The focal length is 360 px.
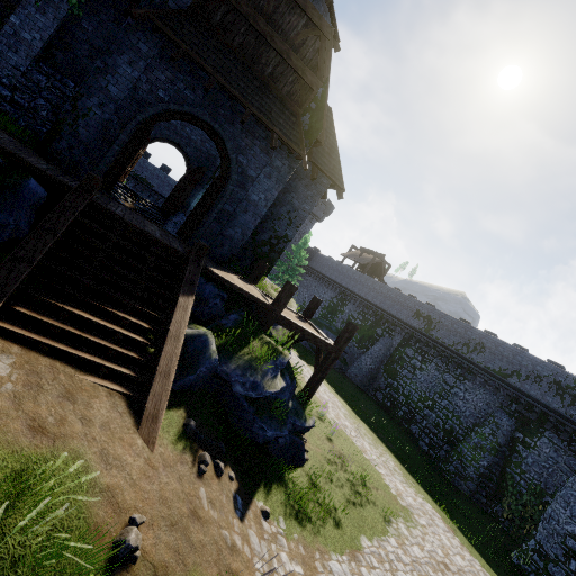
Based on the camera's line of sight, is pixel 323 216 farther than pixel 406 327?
Yes

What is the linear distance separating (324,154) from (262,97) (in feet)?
17.5

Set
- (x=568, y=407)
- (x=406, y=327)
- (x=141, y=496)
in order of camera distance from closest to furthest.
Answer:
(x=141, y=496) → (x=568, y=407) → (x=406, y=327)

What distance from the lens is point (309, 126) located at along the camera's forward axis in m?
12.8

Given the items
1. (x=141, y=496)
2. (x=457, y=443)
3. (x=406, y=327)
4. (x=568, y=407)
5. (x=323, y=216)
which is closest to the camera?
(x=141, y=496)

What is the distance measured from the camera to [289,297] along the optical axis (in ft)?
38.0

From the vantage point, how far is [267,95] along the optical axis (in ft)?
39.0

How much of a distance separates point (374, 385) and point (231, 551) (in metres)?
30.0

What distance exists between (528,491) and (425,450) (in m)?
7.50

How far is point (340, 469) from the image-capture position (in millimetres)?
14207

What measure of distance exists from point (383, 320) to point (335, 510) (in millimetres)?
28154

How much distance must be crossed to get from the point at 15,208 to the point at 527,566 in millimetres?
22010

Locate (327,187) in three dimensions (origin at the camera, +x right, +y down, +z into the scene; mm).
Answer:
(1991, -4863, 17008)

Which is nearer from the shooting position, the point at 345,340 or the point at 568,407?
the point at 345,340

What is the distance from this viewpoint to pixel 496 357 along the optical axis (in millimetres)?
26022

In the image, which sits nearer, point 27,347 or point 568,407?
point 27,347

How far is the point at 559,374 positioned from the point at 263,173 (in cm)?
2298

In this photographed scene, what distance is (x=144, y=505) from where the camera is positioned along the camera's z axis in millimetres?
5445

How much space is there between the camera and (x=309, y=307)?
15564 mm

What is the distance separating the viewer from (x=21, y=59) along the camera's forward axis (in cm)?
1194

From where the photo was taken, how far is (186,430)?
7.48 meters

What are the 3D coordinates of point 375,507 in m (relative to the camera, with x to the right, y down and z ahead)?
(3.20, 7.88, 13.01)

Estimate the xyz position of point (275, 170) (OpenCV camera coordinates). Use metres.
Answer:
(-0.40, -4.24, 12.85)
